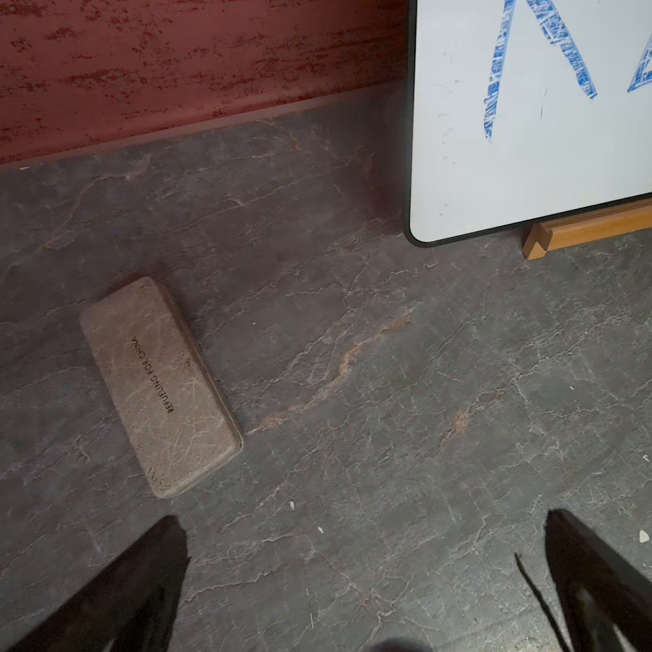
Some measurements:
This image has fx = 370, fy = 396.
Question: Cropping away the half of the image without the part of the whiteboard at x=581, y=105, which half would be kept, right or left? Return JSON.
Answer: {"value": "right"}

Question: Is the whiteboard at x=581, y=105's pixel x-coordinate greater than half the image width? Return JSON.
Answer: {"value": "yes"}

